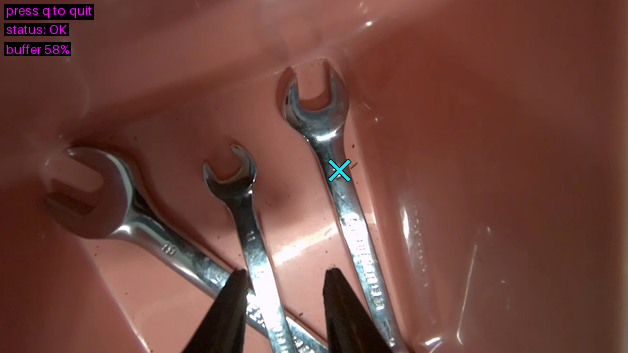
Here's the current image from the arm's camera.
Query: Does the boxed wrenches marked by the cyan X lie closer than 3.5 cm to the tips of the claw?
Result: no
